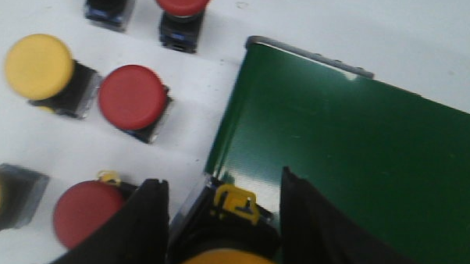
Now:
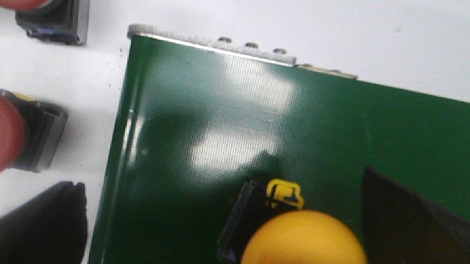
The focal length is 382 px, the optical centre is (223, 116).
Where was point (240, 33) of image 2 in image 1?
hidden
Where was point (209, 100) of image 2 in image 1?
[302, 97]
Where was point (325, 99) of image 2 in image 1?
[393, 110]
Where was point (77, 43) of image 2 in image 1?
[192, 50]
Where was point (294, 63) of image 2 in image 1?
[372, 78]
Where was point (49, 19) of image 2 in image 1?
[183, 28]
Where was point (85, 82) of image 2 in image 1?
[191, 81]
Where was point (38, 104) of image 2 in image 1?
[166, 87]
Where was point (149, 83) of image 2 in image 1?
[259, 78]
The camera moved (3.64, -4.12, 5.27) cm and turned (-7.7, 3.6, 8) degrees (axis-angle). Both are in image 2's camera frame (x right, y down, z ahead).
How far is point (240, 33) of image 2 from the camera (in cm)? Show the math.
In image 1: hidden, so can't triangulate
Depth by eye: about 25.4 cm
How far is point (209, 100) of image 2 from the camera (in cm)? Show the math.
In image 1: (302, 97)
Lens distortion: small
Corrected for the turn = (302, 97) rotated by (7.7, -3.6, -8) degrees = (271, 36)
Shift in y = 36 - 100 = -64 px
Pixels from centre = 36 - 116 = -80 px
Depth = (focal length * move down - pixels from centre * move ahead) / shift = (382 * (-4.12) - (-80) * 5.27) / (-64) = (-1573.84 - (-421.6)) / (-64) = -1152.24 / (-64) = 18.0 cm
